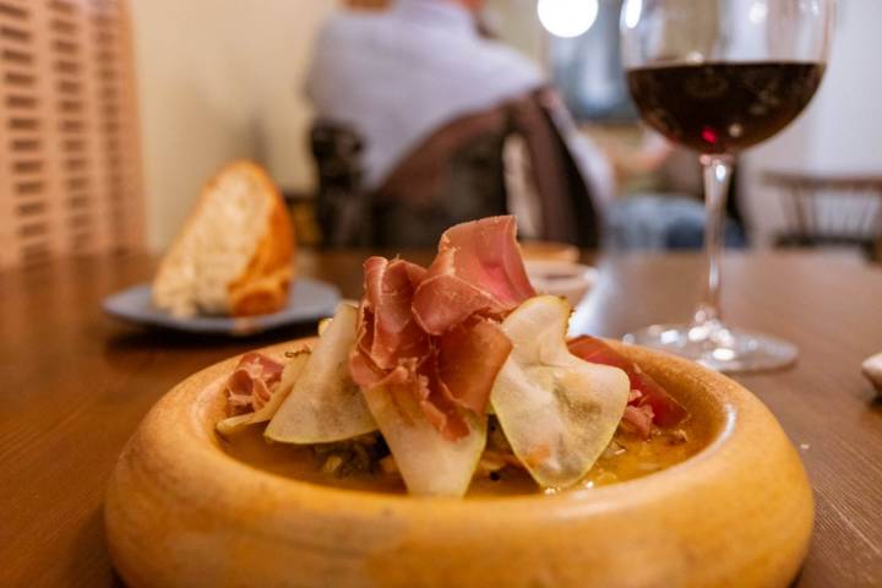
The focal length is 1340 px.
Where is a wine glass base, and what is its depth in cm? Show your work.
Position in the image: (718, 346)
Edge pixels: (626, 335), (795, 357)
Size in pixels = √((795 − 626)² + (357 − 335)²) = 170 px
Physical size ≈ 8.2 cm
Depth = focal length × physical size / size in pixels = 1340 × 8.2 / 170 = 64.6 cm
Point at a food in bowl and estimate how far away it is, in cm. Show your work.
Position in the image: (452, 386)
Edge pixels: (228, 382), (684, 408)
Size in pixels = √((684 − 228)² + (408 − 382)²) = 457 px
Physical size ≈ 14.5 cm
Depth = focal length × physical size / size in pixels = 1340 × 14.5 / 457 = 42.5 cm
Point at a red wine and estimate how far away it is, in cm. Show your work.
Position in the image: (723, 101)
Edge pixels: (637, 105), (814, 93)
Size in pixels = √((814 − 637)² + (105 − 93)²) = 177 px
Physical size ≈ 8.6 cm
Depth = focal length × physical size / size in pixels = 1340 × 8.6 / 177 = 65.1 cm
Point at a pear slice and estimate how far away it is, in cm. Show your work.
Position in the image: (554, 397)
Edge pixels: (532, 299), (573, 483)
Size in pixels = √((573 − 532)² + (483 − 299)²) = 189 px
Physical size ≈ 6.0 cm
Depth = focal length × physical size / size in pixels = 1340 × 6.0 / 189 = 42.5 cm
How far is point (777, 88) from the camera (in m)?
0.64
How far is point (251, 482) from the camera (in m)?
0.39
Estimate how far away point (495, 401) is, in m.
0.41
